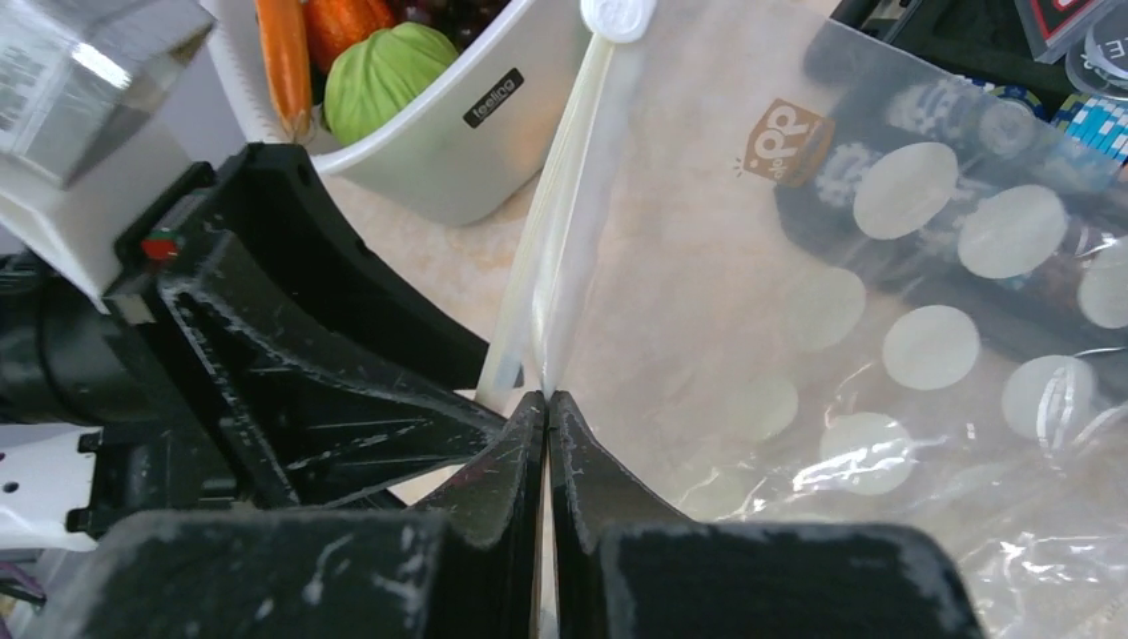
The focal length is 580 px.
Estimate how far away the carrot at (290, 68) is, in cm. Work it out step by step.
Real size ≈ 2.6 cm
Edges: (266, 72), (308, 66)
Size in the image = sqrt((308 - 266)^2 + (72 - 66)^2) = 42 px
Distance from the camera = focal length * real size / size in the image = 580 * 2.6 / 42 = 35.9 cm
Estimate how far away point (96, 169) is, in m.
0.134
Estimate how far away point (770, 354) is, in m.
0.343
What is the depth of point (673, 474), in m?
0.350
